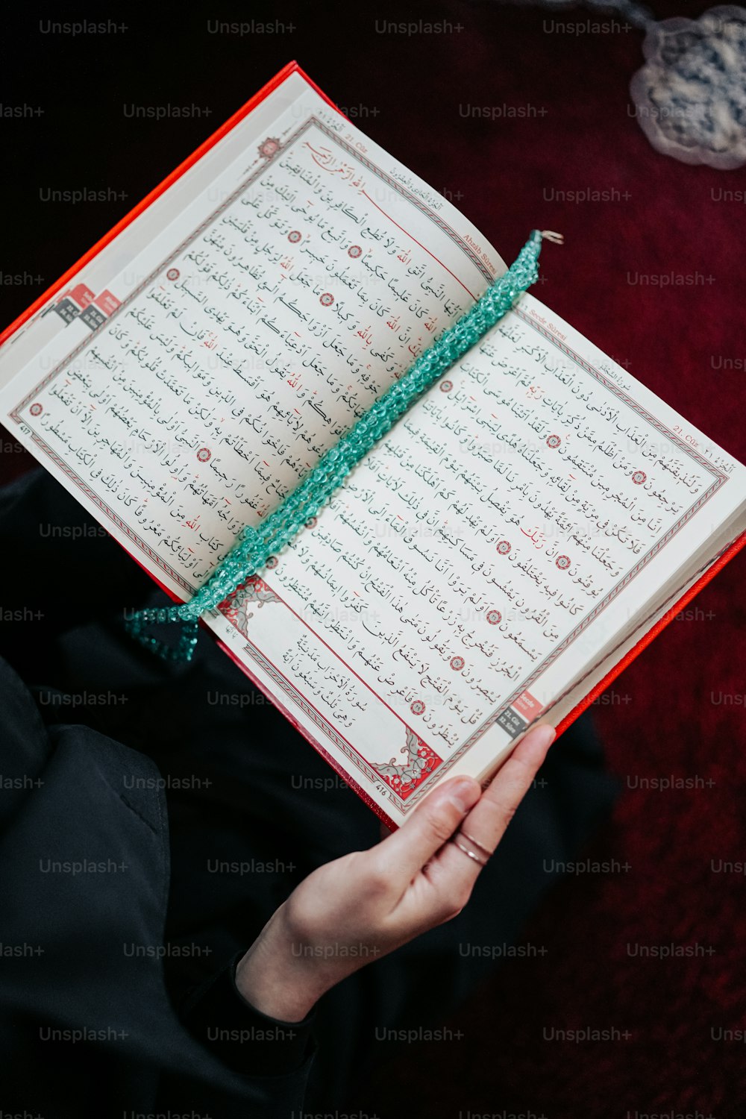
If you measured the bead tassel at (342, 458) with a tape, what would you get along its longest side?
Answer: 24.0 cm
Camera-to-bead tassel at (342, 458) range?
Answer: 45.8 cm
